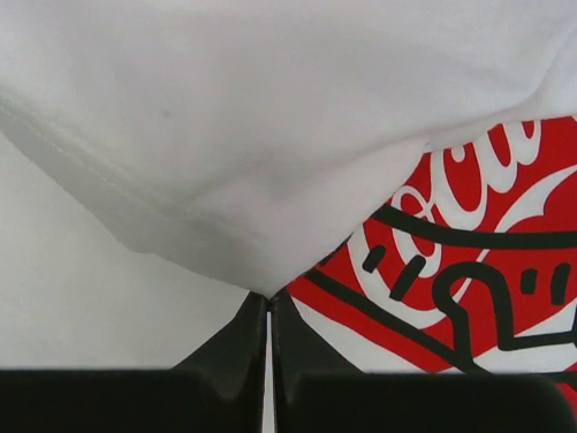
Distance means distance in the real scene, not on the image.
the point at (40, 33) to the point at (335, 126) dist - 3.5 inches
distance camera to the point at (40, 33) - 4.8 inches
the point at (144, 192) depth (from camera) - 5.2 inches
